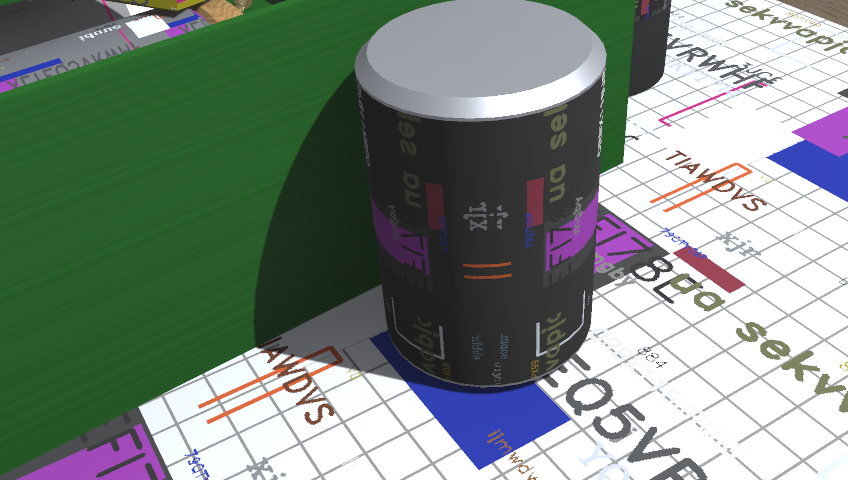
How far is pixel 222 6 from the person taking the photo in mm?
376

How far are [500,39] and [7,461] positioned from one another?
0.668 feet

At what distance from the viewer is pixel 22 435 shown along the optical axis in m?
0.288

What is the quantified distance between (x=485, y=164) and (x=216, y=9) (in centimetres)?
17.9

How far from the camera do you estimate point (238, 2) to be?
22.02 inches

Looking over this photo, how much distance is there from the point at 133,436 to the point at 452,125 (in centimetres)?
15.2

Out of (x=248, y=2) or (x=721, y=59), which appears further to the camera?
(x=248, y=2)

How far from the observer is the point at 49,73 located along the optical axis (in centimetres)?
33.5

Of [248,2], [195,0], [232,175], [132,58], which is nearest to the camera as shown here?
[132,58]

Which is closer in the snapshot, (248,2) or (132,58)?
(132,58)

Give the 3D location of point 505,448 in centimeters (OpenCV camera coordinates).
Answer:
(2.6, 6.5, 28.5)

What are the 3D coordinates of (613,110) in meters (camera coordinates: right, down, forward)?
(0.081, -0.055, 0.387)

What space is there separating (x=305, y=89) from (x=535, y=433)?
0.132 metres

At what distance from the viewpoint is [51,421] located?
292mm

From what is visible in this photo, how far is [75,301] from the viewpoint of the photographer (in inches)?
10.89

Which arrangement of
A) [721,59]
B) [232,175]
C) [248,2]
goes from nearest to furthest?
[232,175]
[721,59]
[248,2]

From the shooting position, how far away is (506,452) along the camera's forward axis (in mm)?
284

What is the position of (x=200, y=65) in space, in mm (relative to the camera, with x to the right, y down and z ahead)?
(-65, -51, 264)

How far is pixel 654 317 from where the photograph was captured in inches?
12.90

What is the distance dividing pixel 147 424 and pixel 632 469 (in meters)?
0.158

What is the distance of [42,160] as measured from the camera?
0.819 feet

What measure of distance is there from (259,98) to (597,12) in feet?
0.477
